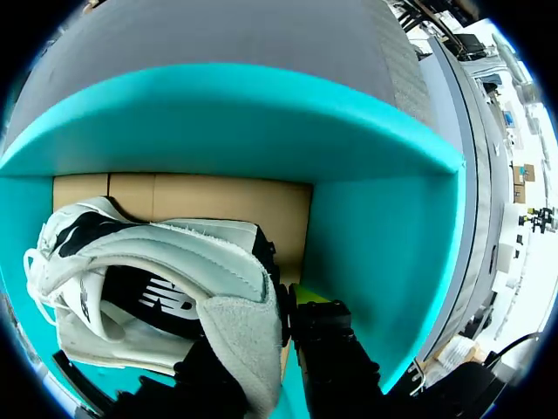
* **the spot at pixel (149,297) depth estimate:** 9 cm
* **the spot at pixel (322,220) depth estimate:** 14 cm
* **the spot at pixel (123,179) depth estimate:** 13 cm
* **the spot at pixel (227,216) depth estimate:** 15 cm
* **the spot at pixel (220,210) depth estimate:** 15 cm
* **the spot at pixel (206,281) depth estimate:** 6 cm
